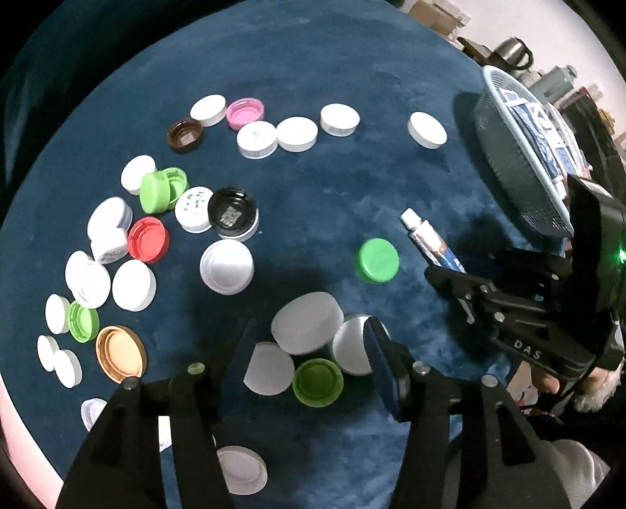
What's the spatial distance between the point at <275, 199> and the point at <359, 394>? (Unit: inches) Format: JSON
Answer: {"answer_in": 6.2}
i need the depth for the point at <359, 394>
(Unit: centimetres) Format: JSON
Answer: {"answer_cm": 15.4}
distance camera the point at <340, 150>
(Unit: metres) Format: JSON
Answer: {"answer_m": 0.195}
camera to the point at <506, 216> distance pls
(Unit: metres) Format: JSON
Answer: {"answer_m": 0.216}
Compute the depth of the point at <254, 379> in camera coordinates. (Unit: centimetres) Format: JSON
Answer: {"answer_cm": 13.9}
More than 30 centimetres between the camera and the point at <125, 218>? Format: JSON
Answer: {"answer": false}
